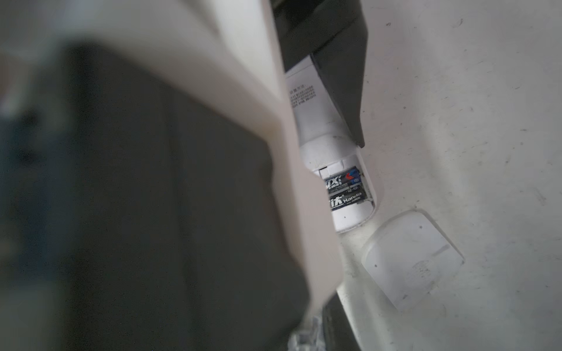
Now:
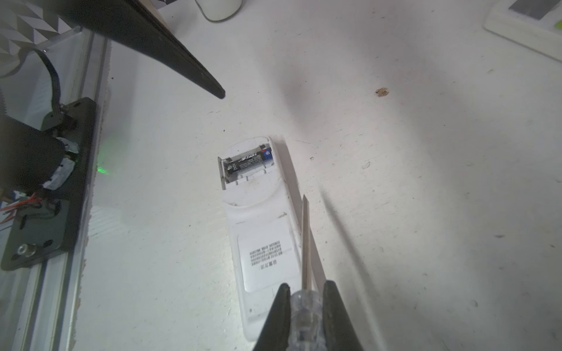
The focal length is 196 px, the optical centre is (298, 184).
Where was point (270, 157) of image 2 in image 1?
moved
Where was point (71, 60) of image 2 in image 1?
out of view
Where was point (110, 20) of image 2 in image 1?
moved
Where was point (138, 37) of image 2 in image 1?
moved
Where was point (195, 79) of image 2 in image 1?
moved
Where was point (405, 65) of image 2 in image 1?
out of view
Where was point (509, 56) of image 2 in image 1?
out of view
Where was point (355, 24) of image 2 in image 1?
out of view
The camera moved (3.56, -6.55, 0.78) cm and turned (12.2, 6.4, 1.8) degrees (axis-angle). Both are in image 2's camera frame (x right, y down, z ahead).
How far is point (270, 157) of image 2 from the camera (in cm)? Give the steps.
Same point in image 1: it moved, so can't triangulate
Depth by eye ≈ 17.1 cm
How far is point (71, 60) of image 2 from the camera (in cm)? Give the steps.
Same point in image 1: out of view, so can't triangulate
Depth by eye ≈ 32.5 cm
